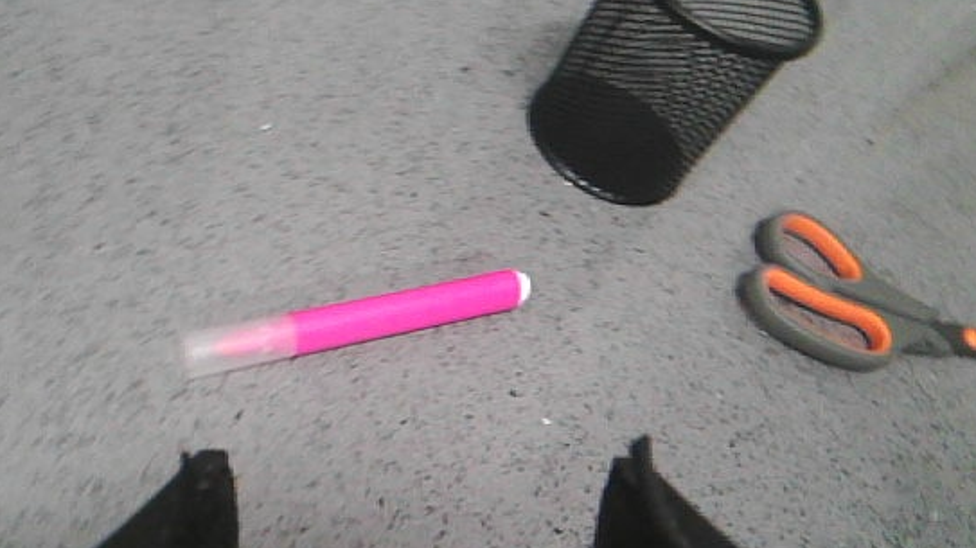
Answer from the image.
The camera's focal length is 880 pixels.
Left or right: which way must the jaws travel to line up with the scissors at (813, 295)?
right
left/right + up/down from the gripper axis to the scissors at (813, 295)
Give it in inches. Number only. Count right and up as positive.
[6.8, -3.0]
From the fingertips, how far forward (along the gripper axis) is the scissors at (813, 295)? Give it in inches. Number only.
10.2
